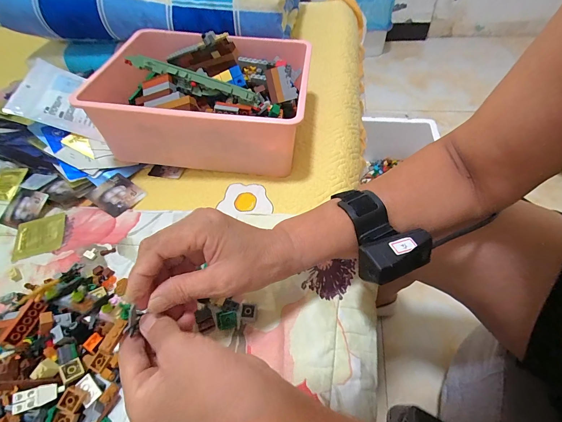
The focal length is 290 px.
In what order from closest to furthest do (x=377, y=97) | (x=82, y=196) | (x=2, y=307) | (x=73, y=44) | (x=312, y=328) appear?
(x=312, y=328) → (x=2, y=307) → (x=82, y=196) → (x=73, y=44) → (x=377, y=97)

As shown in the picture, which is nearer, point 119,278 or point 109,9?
point 119,278

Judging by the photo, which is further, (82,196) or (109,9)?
(109,9)

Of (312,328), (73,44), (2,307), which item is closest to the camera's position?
(312,328)

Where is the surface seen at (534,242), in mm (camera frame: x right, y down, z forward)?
(299, 38, 336)

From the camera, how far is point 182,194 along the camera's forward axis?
0.430 metres

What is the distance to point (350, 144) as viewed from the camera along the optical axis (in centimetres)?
49.7

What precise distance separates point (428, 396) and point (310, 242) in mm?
609

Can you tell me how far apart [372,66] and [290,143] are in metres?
1.408

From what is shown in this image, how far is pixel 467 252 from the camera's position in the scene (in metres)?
0.340

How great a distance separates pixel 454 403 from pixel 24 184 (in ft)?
2.717

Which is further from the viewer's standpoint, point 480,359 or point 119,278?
point 480,359

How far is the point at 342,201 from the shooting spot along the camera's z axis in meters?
0.282

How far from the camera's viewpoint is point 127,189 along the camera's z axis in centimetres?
43.7

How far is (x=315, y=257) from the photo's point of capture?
10.11 inches

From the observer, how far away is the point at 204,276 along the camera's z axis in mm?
222

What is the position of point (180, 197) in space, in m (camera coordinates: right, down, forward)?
(-0.150, -0.021, 0.427)

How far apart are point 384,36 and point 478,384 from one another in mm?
1666

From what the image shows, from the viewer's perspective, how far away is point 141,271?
212mm

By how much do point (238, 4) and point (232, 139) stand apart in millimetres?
267

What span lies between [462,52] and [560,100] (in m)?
1.814

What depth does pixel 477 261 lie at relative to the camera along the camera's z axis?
1.138 ft

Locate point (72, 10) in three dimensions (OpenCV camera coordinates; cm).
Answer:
(-38.3, -36.8, 52.4)
